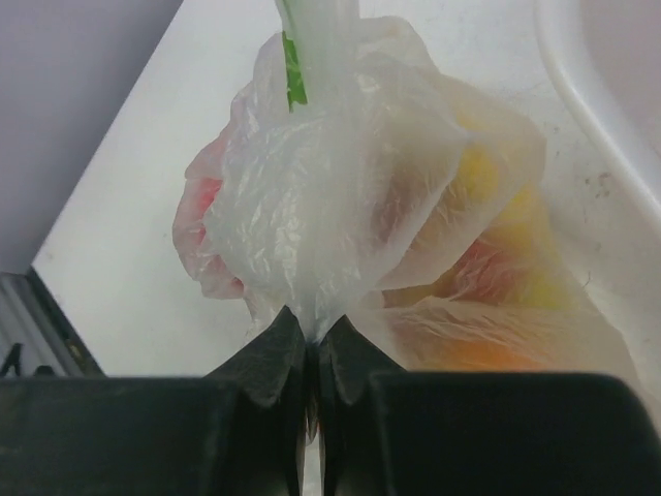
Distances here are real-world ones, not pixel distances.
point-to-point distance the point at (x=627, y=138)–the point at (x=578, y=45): 3.8 cm
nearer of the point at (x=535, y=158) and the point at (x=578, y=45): The point at (x=578, y=45)
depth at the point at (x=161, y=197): 47.1 cm
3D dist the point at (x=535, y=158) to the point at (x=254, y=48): 31.1 cm
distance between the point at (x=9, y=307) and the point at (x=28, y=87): 27.3 cm
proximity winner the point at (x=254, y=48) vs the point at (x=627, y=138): The point at (x=627, y=138)
